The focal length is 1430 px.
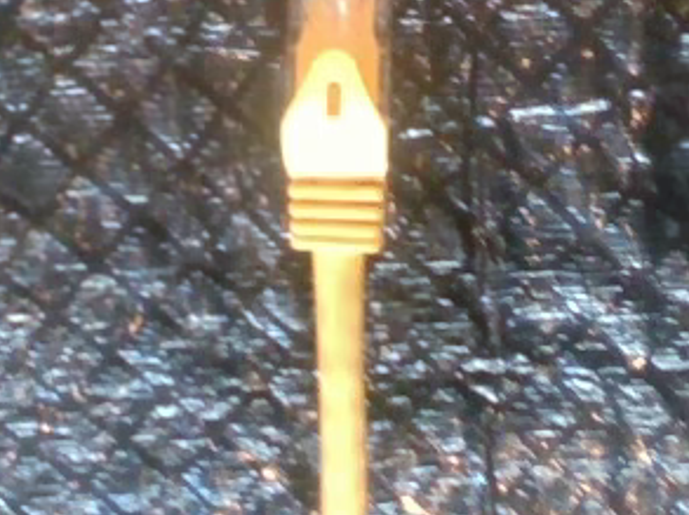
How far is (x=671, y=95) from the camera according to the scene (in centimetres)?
17.4

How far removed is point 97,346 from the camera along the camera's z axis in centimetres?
18.6

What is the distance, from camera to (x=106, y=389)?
18.8cm

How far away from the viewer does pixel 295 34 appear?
0.554ft

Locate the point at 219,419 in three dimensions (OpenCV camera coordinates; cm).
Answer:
(-1.7, 2.2, 19.0)

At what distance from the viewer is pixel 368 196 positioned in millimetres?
167

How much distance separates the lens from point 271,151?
17.7cm

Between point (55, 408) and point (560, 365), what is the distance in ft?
0.219

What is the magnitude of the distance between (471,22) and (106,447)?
7.4 cm

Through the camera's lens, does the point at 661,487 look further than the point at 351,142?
Yes

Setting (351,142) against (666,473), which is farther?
(666,473)

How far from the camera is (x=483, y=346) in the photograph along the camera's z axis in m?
0.186

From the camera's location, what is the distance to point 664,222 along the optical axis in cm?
17.9

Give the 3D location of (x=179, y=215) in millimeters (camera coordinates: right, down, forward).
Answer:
(-21, -5, 180)

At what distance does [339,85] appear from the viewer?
0.525 feet

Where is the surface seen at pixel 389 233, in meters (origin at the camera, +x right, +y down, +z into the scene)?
(0.006, -0.003, 0.181)

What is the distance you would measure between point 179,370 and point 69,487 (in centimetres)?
2.3

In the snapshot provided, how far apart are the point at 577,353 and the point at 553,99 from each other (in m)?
0.034
